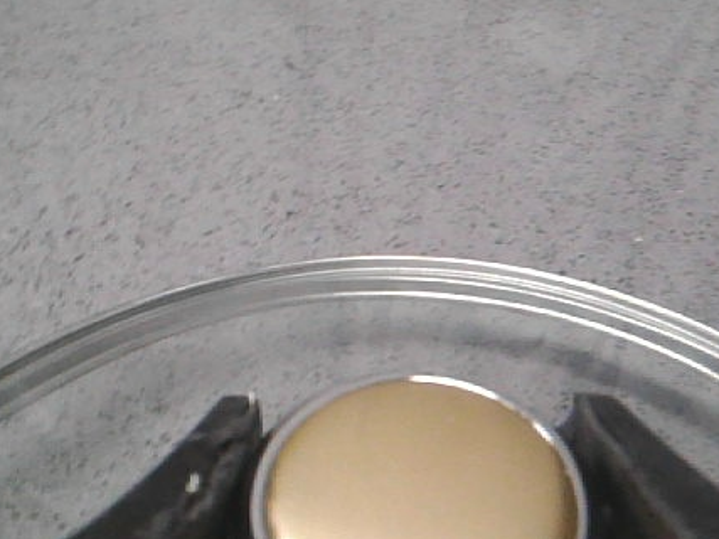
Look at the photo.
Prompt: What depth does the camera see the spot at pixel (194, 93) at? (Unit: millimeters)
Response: 379 millimeters

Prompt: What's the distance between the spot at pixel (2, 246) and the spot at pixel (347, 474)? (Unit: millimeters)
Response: 243 millimeters

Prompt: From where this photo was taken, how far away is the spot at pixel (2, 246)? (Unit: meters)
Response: 0.301 meters

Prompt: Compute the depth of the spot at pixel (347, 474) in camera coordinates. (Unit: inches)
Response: 3.7 inches

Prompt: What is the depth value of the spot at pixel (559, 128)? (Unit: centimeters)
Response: 36.5 centimeters

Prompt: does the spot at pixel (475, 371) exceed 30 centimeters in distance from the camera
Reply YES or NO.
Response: NO

